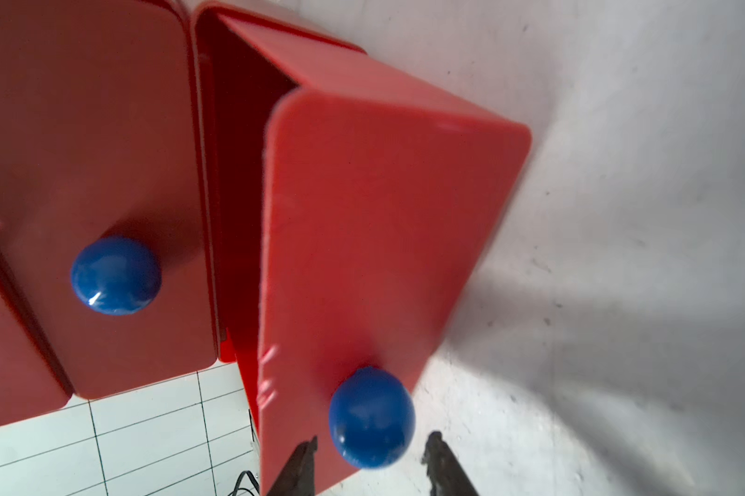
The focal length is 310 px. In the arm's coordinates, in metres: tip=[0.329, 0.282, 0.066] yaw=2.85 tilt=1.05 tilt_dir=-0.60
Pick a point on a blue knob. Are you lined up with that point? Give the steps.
Blue knob: pixel (115, 272)
Spot straight below the gripper: (381, 455)
Gap right in the picture ≈ -0.087 m
Gap up in the picture ≈ 0.045 m
Picture right, in the arm's axes = (cos(yaw), sin(yaw)) = (cos(2.85), sin(2.85)) = (-0.958, 0.287)
Picture up, in the arm's axes = (-sin(yaw), cos(yaw)) = (-0.287, -0.958)
Move = gap right · picture right + gap up · picture up = -0.087 · (-0.958, 0.287) + 0.045 · (-0.287, -0.958) = (0.070, -0.068) m
Goal = tip + move = (0.329, 0.282) + (0.070, -0.068) = (0.399, 0.214) m
Length of the move = √(0.070² + (-0.068)²) = 0.098 m
Lined up (within 0.02 m)? 0.098 ≥ 0.02, so no
